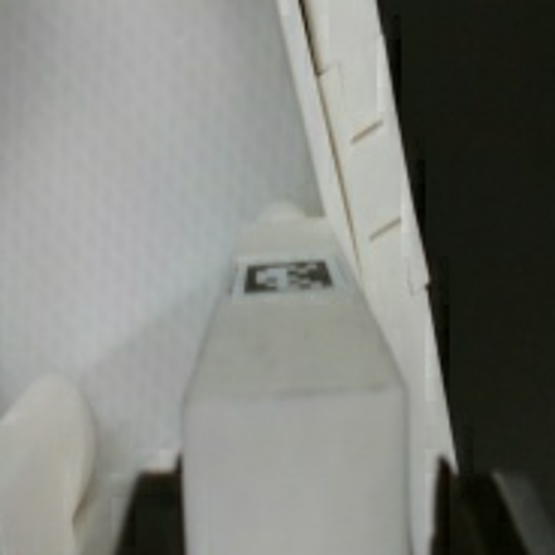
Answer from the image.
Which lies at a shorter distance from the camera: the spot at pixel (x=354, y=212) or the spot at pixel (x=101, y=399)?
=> spot at pixel (x=354, y=212)
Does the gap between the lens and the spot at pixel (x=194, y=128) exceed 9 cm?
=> Yep
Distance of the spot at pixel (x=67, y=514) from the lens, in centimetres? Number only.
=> 18
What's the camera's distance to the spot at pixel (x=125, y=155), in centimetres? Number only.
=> 19
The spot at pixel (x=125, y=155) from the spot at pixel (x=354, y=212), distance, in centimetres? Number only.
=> 9
